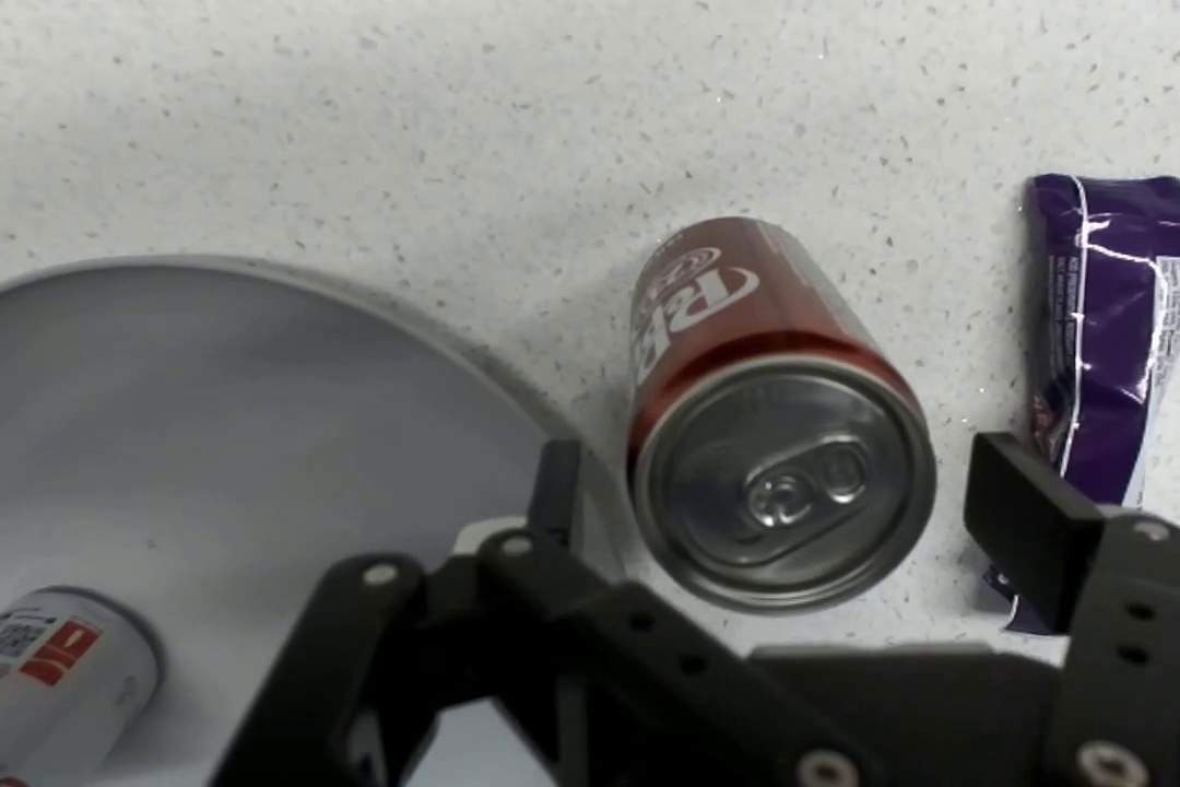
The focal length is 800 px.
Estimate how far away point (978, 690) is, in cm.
8.8
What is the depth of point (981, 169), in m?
0.22
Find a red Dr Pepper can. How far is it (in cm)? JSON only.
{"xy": [778, 451], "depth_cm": 14.0}
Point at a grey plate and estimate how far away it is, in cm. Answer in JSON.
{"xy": [200, 430], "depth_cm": 25.4}
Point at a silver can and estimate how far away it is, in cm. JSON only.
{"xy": [35, 697], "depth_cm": 24.2}
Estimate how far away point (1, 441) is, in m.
0.25
